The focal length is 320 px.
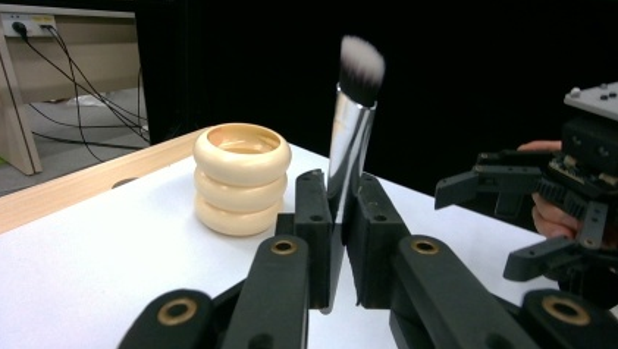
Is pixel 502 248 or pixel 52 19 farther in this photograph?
pixel 52 19

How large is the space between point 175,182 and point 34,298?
9.46 inches

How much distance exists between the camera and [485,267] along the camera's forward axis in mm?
317

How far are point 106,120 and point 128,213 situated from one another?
1.655 m

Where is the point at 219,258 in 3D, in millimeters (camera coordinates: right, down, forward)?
(-102, 97, 364)

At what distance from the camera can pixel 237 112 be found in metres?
1.245

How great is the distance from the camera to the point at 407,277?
0.066m

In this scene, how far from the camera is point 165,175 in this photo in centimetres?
56.6

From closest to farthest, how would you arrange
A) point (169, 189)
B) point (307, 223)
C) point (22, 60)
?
point (307, 223)
point (169, 189)
point (22, 60)

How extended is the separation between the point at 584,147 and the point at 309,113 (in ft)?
2.898

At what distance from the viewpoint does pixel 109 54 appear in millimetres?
1620

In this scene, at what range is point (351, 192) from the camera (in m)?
0.090

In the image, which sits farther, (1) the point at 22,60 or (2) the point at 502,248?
(1) the point at 22,60

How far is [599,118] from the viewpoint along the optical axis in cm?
24.1

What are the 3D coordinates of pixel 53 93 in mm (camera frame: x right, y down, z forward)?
(-1200, -383, 1481)

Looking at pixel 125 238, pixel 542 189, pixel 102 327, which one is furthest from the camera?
pixel 125 238

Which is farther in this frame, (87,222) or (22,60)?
(22,60)

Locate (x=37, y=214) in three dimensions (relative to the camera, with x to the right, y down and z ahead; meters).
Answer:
(-0.413, 0.061, 0.480)

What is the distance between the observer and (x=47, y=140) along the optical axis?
5.406ft

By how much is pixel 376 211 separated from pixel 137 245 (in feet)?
1.338

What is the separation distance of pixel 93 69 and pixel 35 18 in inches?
11.51

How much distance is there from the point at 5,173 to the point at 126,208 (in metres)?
1.325

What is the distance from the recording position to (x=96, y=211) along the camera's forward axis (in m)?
0.483
